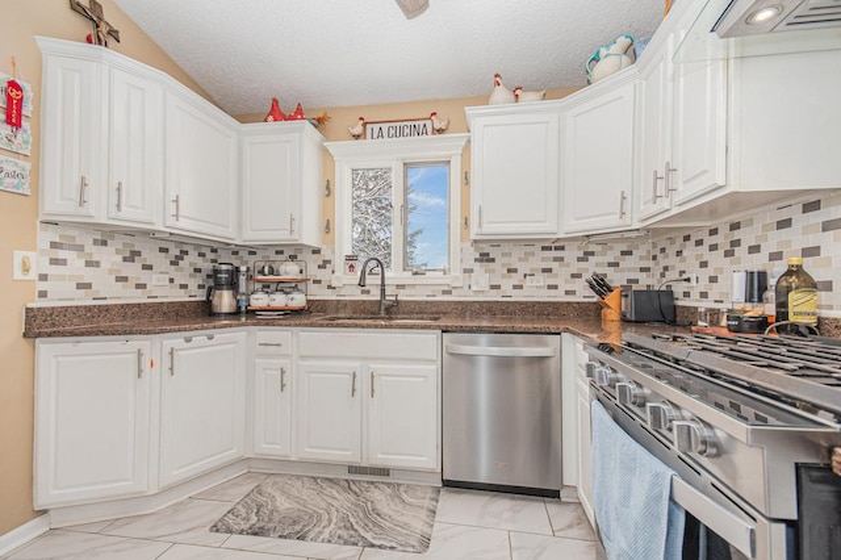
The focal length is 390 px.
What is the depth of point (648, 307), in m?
2.16
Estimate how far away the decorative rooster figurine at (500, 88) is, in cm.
248.8
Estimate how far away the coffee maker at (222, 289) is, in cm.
270.9
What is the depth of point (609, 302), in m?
2.33
